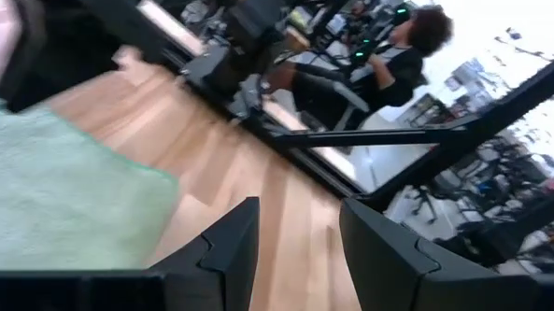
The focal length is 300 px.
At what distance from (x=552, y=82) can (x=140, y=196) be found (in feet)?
1.805

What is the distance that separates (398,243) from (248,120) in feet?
1.446

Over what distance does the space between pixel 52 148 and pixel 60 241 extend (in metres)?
0.090

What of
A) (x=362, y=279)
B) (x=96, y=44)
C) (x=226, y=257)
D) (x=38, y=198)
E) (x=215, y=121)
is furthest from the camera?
(x=215, y=121)

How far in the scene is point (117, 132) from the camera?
32.5 cm

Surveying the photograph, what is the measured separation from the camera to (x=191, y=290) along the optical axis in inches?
1.58

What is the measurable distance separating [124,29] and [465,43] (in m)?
3.141

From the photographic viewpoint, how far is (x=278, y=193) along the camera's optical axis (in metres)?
0.440

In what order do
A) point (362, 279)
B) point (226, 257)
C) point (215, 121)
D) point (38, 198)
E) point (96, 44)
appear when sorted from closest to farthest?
point (226, 257) → point (362, 279) → point (96, 44) → point (38, 198) → point (215, 121)

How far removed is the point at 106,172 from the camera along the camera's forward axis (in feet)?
0.930

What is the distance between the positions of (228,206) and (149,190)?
0.309 feet

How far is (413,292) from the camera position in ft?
0.197

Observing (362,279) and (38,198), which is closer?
(362,279)

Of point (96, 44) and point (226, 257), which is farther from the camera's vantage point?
point (96, 44)

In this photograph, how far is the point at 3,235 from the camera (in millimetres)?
202

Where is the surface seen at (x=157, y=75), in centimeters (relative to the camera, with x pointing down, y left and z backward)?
(-11.8, 17.5, -44.4)

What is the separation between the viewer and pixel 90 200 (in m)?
0.256

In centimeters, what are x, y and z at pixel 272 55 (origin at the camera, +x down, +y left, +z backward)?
(-15.1, 0.7, -45.8)

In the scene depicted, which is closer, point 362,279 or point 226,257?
point 226,257

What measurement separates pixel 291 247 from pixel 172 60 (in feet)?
1.132

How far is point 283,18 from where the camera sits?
1.407 ft

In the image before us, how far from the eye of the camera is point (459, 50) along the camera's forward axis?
104.39 inches

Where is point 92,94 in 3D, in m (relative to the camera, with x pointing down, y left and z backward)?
(-0.068, 0.206, -0.337)
